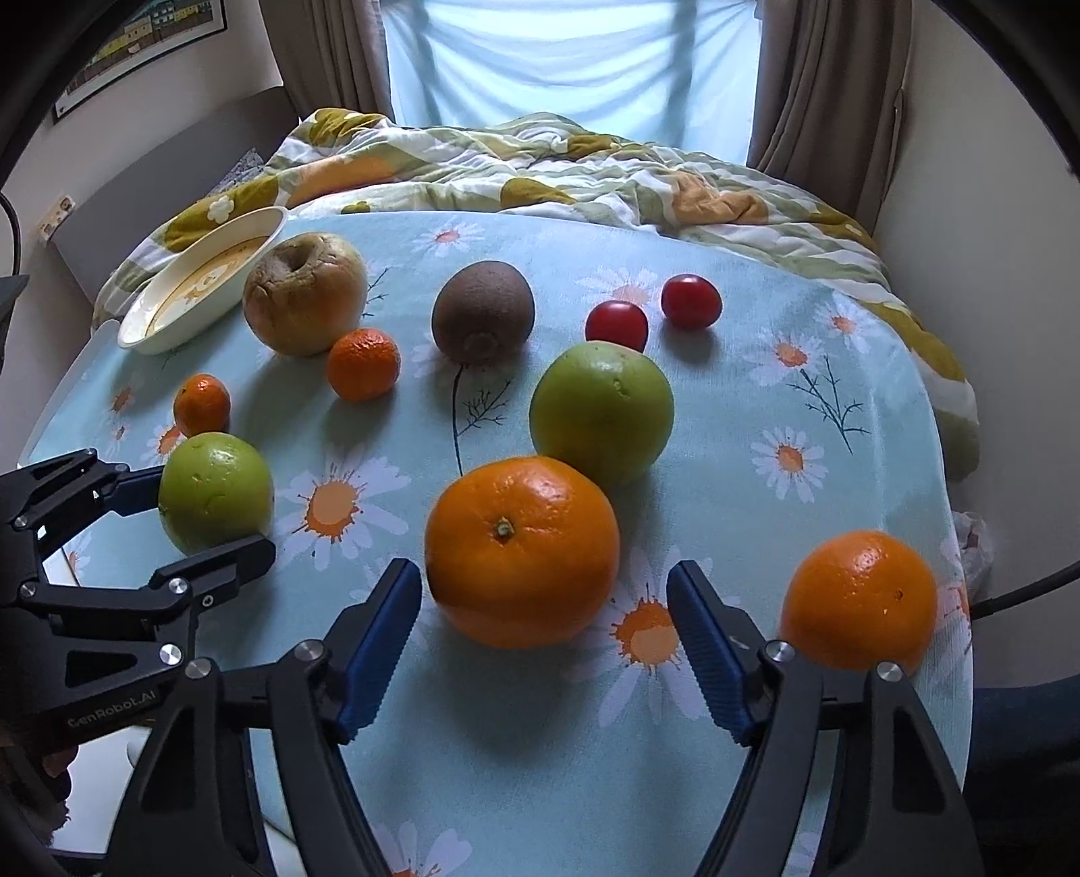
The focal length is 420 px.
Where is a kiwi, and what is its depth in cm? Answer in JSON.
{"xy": [485, 309], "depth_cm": 17.2}
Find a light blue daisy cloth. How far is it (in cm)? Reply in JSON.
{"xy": [582, 756], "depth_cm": 10.8}
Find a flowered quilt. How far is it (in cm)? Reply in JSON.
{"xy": [343, 162], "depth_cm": 68.3}
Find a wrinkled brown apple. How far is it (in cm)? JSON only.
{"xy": [305, 293], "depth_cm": 16.6}
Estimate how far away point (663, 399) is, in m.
0.133
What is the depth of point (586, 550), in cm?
10.4
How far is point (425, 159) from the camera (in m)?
0.745
